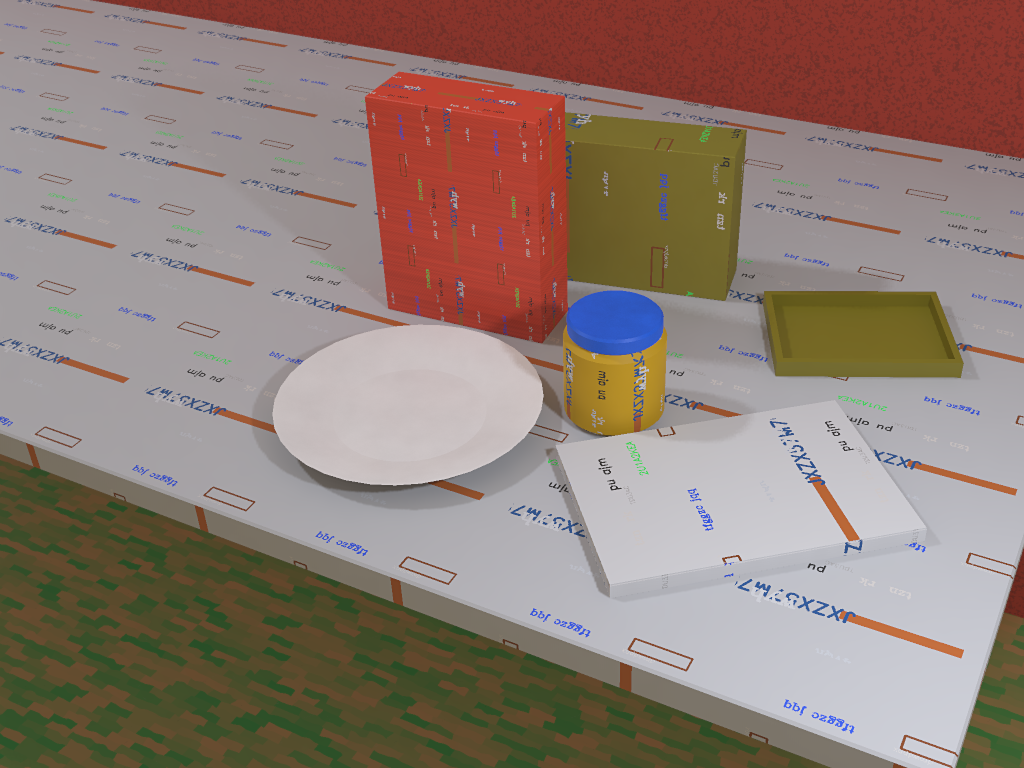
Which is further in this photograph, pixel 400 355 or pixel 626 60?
pixel 626 60

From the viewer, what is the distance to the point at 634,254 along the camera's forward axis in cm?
122.2

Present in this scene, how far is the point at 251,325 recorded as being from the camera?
3.993 ft

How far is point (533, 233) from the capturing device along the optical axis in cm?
110.8

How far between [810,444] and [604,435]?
0.545 feet

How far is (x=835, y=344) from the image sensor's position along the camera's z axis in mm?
1149

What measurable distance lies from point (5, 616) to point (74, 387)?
2.844 feet

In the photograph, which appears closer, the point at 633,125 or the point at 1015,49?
the point at 633,125

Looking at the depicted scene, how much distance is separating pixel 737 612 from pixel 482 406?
306 millimetres

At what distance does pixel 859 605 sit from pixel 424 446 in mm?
367

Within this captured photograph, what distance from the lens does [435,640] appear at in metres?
1.79

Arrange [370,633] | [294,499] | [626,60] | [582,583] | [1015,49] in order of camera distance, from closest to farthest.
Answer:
[582,583]
[294,499]
[1015,49]
[626,60]
[370,633]

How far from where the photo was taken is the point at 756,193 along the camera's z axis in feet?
4.59

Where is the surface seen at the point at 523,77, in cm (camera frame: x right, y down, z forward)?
(1.5, -40.7, 169.2)

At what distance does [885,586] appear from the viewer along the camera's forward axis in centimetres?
90.4

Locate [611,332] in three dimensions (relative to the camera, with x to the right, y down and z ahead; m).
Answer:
(0.079, -0.041, 1.008)

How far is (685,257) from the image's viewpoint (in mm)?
1206
